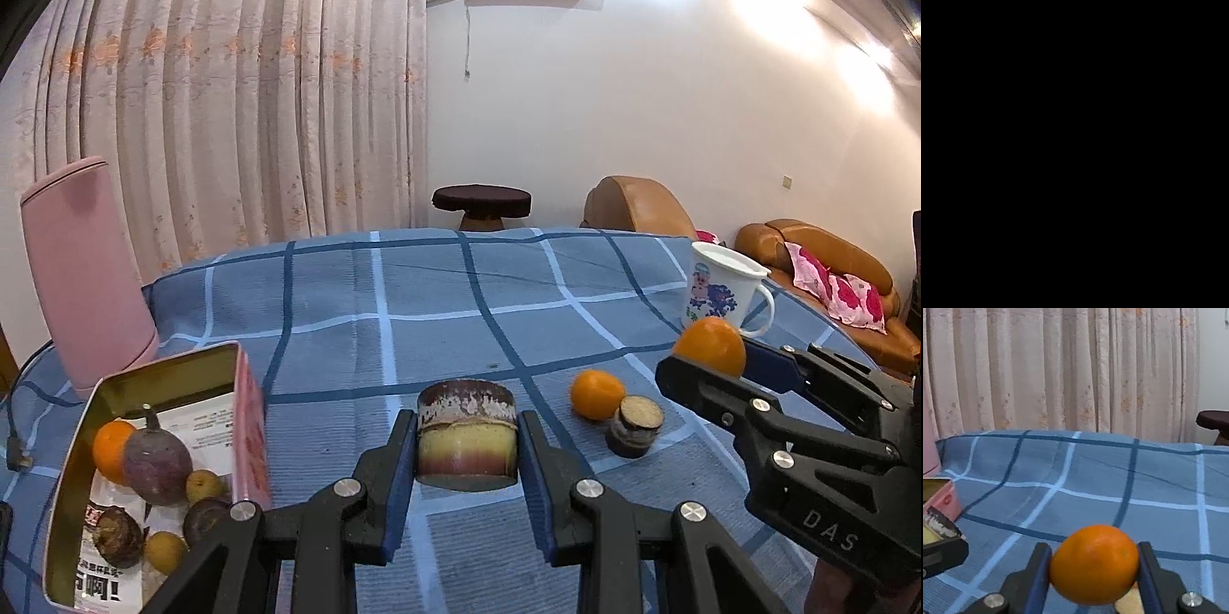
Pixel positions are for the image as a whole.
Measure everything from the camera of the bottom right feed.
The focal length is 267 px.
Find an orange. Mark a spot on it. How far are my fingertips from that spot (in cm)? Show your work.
Where the fingertips would meet: pixel (1093, 556), depth ~ 12.9 cm
Orange: pixel (1095, 564), depth ~ 9.8 cm
Ahead = object depth - fingertip depth = 9.8 - 12.9 = -3.1 cm
Right of the fingertips ~ 0.1 cm
Down from the fingertips ~ -0.6 cm
Straight-line distance = sqrt(ahead**2 + right**2 + down**2) = sqrt((-3.1)**2 + 0.1**2 + (-0.6)**2) = 3.2 cm
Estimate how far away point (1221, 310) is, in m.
1.89
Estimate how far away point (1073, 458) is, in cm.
43.3
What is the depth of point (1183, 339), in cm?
200.5
